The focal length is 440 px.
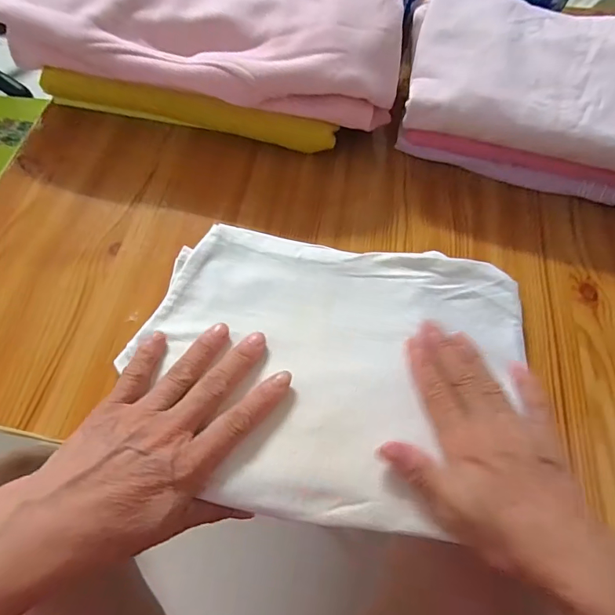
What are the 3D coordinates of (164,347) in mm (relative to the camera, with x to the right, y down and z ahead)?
(-97, 27, 295)

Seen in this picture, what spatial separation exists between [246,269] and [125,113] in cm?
22.1

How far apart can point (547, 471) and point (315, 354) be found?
0.505 ft

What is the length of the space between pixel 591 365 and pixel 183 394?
291mm

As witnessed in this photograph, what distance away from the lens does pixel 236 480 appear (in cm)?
26.3

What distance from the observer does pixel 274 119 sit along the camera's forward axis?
1.260 feet

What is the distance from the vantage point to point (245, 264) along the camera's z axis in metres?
0.329

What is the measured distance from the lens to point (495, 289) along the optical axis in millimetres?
329

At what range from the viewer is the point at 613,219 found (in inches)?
15.20

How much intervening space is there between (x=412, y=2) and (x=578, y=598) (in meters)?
0.504

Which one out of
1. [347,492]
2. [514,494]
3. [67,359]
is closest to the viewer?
[514,494]

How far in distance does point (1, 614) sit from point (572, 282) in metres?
0.418

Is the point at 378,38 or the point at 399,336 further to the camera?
the point at 378,38

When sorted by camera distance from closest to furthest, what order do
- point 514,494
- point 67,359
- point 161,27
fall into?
point 514,494, point 67,359, point 161,27

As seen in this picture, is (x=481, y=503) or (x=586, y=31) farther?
(x=586, y=31)

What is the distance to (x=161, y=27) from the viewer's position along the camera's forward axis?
35.2 cm

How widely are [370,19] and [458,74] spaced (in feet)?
0.278

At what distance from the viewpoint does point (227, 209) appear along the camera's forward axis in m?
0.372

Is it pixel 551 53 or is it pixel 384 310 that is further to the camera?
pixel 551 53

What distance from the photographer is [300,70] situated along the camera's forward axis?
336mm

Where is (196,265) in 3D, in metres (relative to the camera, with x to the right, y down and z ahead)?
(-0.083, -0.031, 0.326)

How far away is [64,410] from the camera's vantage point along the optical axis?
28.1 cm

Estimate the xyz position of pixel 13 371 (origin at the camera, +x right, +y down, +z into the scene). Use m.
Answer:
(-0.196, 0.043, 0.291)
